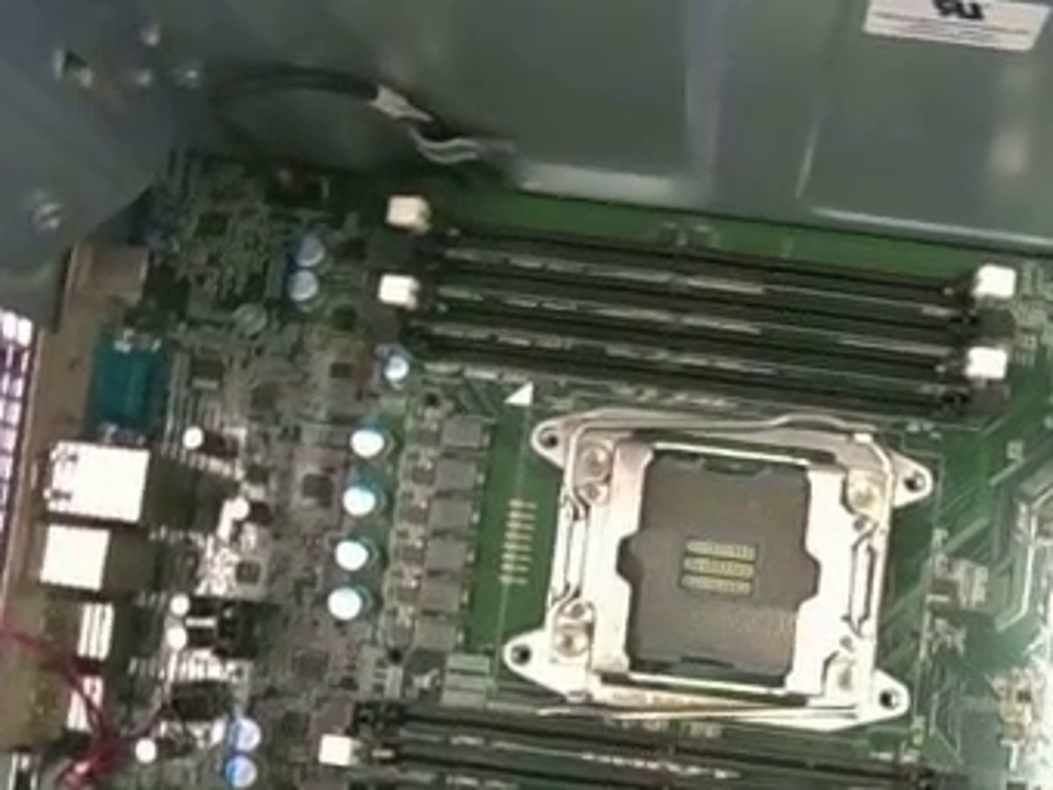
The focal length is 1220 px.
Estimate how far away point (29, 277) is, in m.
0.276
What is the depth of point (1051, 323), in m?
0.320
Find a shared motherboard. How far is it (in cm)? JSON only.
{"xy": [586, 593], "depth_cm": 31.0}
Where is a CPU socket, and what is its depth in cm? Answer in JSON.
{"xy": [716, 590], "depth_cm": 31.3}
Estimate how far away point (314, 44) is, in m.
0.253
